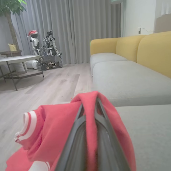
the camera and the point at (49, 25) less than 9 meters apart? yes
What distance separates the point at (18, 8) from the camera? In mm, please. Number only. 2608
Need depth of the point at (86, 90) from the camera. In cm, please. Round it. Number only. 160
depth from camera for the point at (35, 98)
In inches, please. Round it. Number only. 59
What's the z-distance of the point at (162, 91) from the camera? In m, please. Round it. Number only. 0.62
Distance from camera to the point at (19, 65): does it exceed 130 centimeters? yes
